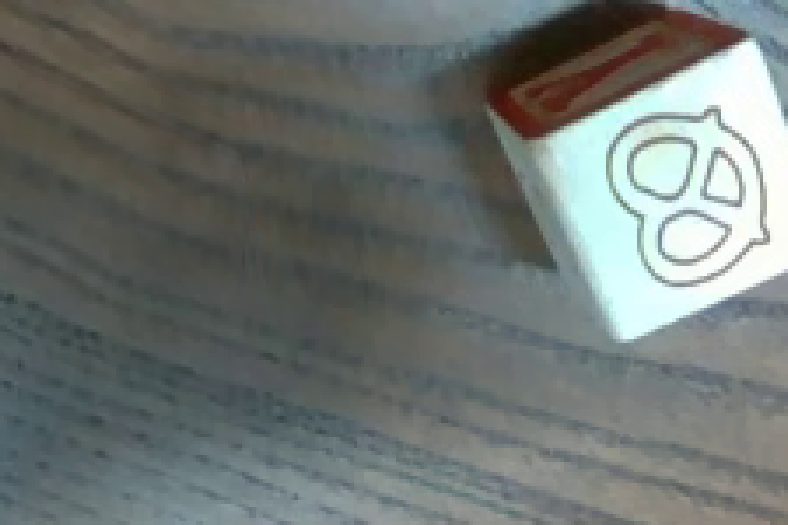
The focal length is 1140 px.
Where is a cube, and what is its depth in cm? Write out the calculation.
Location: (642, 131)
Edges: (608, 44), (722, 300)
Apparent span = √((722 − 608)² + (300 − 44)²) = 280 px
Real span ≈ 3.7 cm
Distance = focal length × real span ÷ apparent span = 1140 × 3.7 ÷ 280 = 15.1 cm
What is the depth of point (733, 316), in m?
0.178
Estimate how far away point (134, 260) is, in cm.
17.6
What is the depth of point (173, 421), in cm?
18.4
